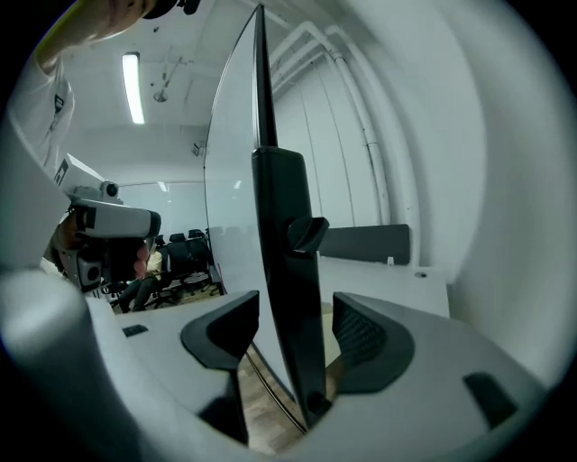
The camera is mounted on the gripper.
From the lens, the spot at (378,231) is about 73.8 centimetres away.
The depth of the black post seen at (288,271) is 8.1 centimetres.
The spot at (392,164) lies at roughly 65.1 centimetres from the camera.
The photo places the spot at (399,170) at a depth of 62.0 centimetres.
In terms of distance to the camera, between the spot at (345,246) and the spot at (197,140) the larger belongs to the spot at (197,140).
